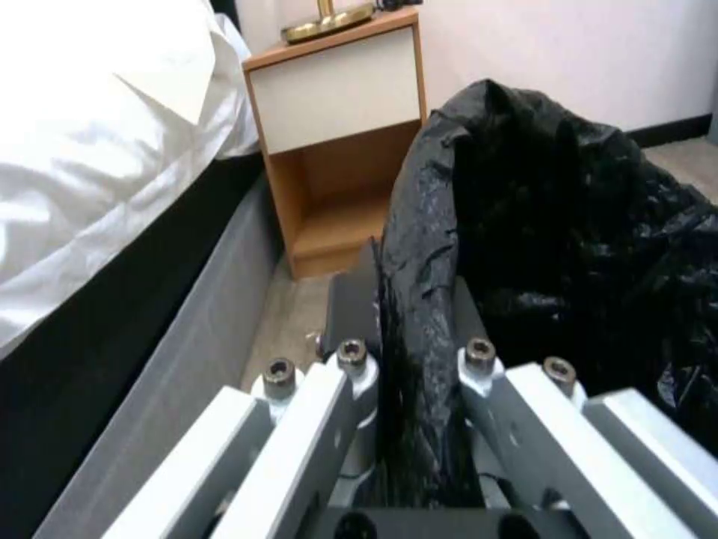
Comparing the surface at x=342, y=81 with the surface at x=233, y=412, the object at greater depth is the surface at x=342, y=81.
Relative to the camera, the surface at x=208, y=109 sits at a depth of 0.651 m.
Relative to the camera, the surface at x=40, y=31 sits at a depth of 0.402 m.
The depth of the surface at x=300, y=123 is 0.851 m.
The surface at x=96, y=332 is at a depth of 0.478 m.
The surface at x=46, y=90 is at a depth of 0.383 m.
